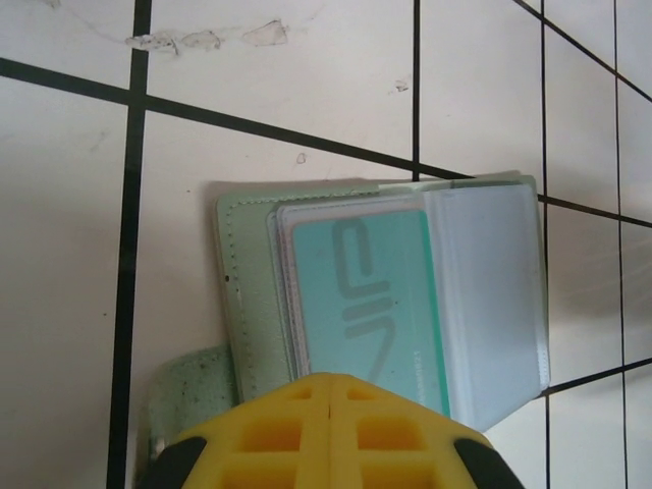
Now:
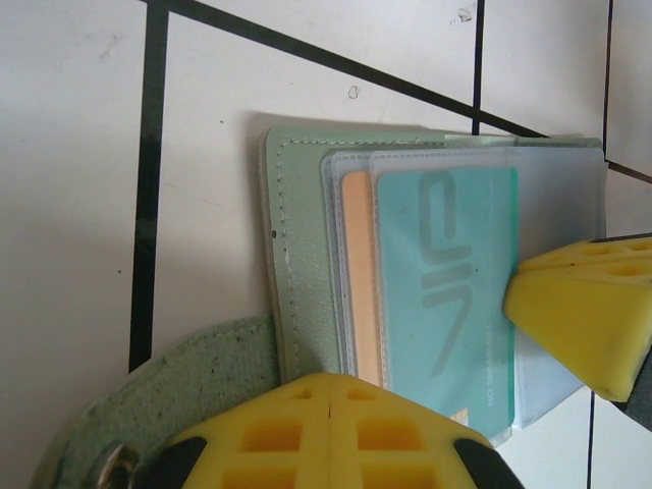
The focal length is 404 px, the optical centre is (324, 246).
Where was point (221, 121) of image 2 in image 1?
[188, 191]
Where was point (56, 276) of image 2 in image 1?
[56, 319]
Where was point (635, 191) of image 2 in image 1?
[579, 221]
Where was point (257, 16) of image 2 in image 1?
[217, 106]
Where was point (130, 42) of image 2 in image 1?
[115, 137]
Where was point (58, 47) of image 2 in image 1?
[60, 146]
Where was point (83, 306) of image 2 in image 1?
[76, 341]
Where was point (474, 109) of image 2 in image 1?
[413, 162]
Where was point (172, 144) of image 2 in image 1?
[148, 212]
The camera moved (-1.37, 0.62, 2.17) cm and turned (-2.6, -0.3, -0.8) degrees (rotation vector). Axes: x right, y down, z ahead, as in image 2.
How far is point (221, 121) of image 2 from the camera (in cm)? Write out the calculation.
Same point in image 1: (188, 191)
Lens distortion: small
With the camera's turn undone = (188, 191) rotated by (2.6, 0.3, 0.8) degrees = (190, 170)
Parallax in y = 170 - 121 = 49 px
Pixels from centre = 170 - 246 = -76 px
Depth = (focal length · move down - pixels from centre · move ahead) / parallax = (404 · 0.62 - (-76) · 2.17) / 49 = (250.48 - (-164.92)) / 49 = 415.4 / 49 = 8.5 cm
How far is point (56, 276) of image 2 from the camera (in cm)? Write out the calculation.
Same point in image 1: (56, 319)
Lens distortion: small
With the camera's turn undone = (56, 319) rotated by (2.6, 0.3, 0.8) degrees = (60, 296)
Parallax in y = 296 - 276 = 20 px
Pixels from centre = 296 - 246 = 50 px
Depth = (focal length · move down - pixels from centre · move ahead) / parallax = (404 · 0.62 - 50 · 2.17) / 20 = (250.48 - 108.5) / 20 = 141.98 / 20 = 7.1 cm
